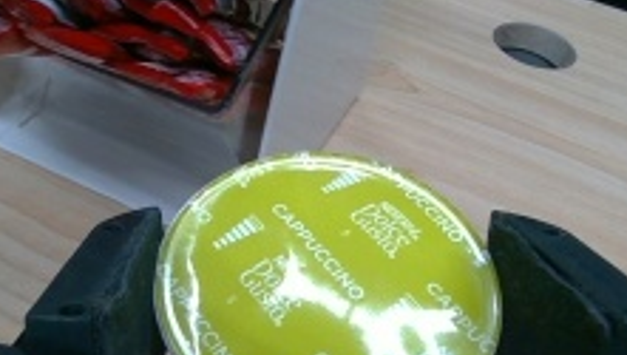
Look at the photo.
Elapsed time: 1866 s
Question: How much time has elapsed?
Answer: 1866 seconds have elapsed.

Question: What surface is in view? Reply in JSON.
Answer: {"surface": "light wood"}

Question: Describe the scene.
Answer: A gripper's two dark jaws hold a round, shiny yellow-green coffee capsule with white lettering. Below it is a light wooden surface with a round hole in it. At the upper left, a clear-sided container holds shiny red items.

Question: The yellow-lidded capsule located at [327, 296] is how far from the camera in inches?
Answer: 3.2

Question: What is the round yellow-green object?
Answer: A cappuccino coffee capsule

